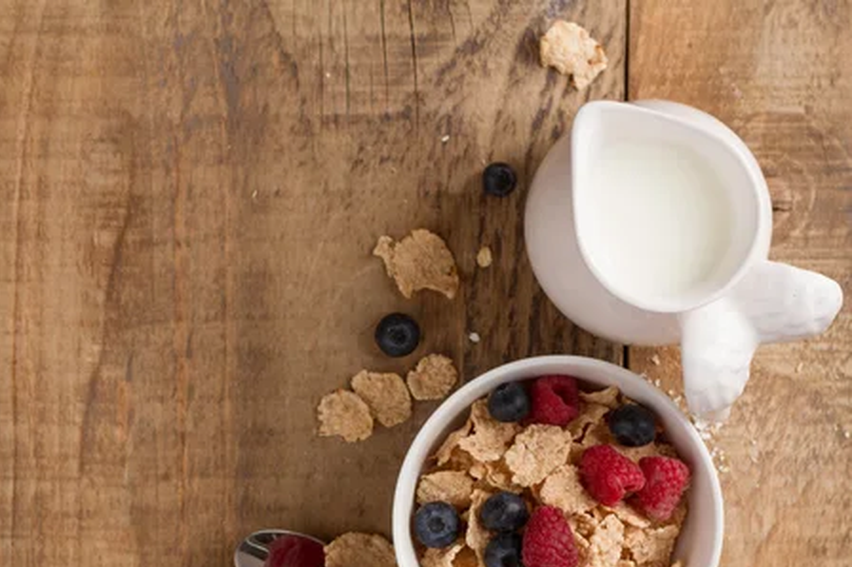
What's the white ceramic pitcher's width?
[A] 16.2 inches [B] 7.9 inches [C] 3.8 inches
C
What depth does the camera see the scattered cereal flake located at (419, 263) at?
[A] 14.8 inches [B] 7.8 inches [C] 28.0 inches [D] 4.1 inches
C
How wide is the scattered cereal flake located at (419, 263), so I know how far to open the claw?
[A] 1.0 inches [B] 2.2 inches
A
